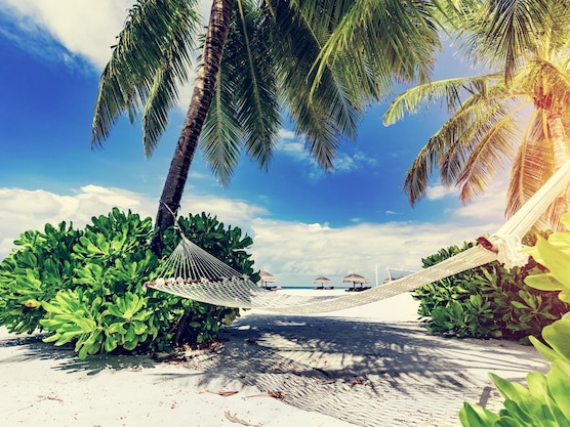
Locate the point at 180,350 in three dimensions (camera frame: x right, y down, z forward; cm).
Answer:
(-80, 105, 270)

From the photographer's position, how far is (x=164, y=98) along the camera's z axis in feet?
15.8

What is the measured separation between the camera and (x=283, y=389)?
6.54 feet

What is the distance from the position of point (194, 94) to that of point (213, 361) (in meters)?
2.44

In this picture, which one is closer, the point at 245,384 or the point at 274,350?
the point at 245,384

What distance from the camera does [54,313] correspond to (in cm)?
237

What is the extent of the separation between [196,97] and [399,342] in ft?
9.68

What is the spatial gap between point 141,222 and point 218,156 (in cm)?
300

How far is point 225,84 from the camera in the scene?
525 cm

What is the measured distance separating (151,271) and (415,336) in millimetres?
2591

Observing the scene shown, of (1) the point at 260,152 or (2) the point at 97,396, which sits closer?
(2) the point at 97,396

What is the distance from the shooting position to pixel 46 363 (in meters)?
2.31

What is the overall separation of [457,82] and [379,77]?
262cm

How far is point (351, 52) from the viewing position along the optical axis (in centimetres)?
324

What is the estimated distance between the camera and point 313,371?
2.38 m

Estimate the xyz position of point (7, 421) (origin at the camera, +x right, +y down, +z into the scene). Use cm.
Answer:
(-118, 89, 148)

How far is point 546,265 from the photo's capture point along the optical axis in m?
0.29

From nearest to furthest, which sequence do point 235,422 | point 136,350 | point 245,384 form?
point 235,422
point 245,384
point 136,350

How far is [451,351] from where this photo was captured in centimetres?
289

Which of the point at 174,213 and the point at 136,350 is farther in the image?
the point at 174,213

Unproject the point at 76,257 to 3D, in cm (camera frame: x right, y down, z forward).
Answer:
(-156, 33, 261)

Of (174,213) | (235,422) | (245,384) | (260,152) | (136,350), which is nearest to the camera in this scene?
(235,422)

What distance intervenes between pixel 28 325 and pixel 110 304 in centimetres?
108
